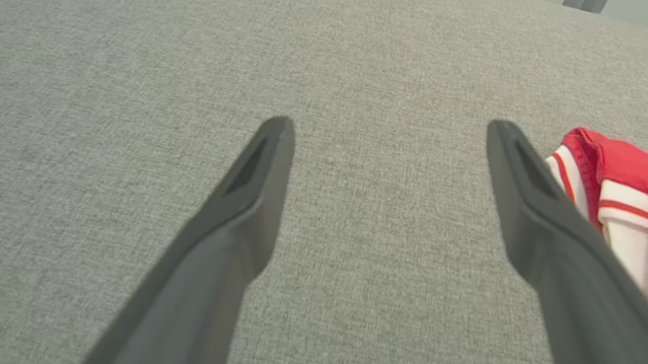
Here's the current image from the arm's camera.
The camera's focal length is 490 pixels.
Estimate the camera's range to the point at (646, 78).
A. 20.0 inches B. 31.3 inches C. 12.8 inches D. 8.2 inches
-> C
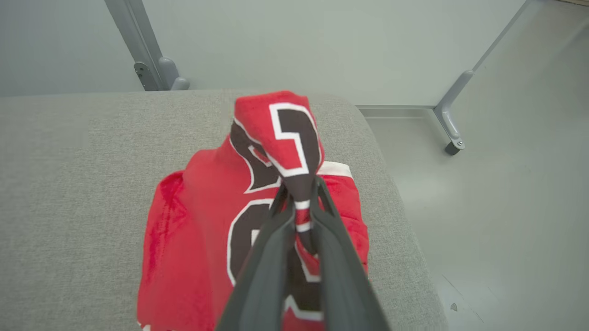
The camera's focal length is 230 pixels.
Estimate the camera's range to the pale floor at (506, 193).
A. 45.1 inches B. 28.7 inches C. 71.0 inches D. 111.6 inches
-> B
